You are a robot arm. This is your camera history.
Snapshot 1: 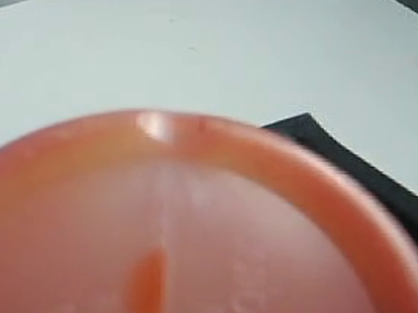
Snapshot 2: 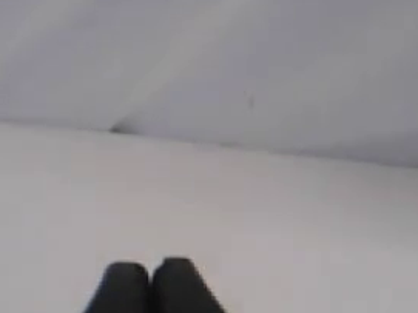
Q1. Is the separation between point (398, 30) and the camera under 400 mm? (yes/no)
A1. No

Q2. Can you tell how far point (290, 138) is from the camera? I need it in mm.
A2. 831 mm

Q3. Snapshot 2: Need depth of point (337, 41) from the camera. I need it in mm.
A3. 741 mm

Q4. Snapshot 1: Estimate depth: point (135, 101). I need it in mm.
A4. 613 mm

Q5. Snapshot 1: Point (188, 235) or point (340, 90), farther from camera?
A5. Point (340, 90)

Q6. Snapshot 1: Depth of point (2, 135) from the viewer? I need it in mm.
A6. 545 mm

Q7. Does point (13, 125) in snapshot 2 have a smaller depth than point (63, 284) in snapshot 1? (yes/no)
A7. No

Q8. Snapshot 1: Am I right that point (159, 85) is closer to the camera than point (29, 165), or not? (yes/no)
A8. No

